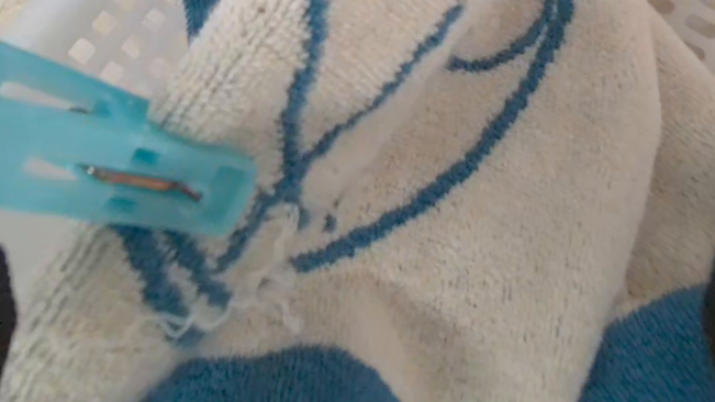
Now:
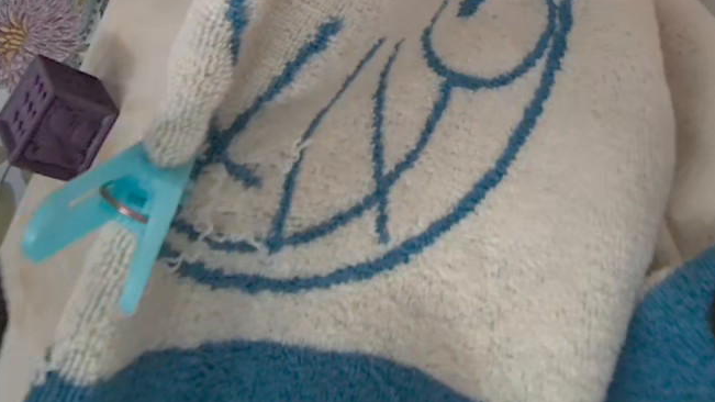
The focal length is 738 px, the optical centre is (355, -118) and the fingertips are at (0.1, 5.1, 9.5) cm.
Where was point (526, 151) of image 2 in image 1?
[503, 146]
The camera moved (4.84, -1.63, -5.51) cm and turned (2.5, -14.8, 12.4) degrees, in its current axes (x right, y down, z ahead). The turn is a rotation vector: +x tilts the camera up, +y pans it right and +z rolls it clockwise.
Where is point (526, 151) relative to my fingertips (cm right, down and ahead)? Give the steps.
Match in image 1: (503, 146)
Lens distortion: small
With the camera's turn undone = (503, 146) rotated by (-2.5, 14.8, -12.4) degrees = (787, 147)
Parallax in x = 787 - 526 = 261 px
Pixels from centre = 787 - 355 = 432 px
Depth = (focal length * move right - pixels from centre * move ahead) / parallax = (738 * 4.84 - 432 * (-5.51)) / 261 = (3571.92 - (-2380.32)) / 261 = 5952.24 / 261 = 22.8 cm
Right of the camera ≈ 5.3 cm
Down from the camera ≈ 7.8 cm
Offset = (right, down, depth) - fingertips = (5.3, 7.8, 22.8) - (0.1, 5.1, 9.5) = (5.2, 2.7, 13.3) cm
Is that point where the fingertips would close? no
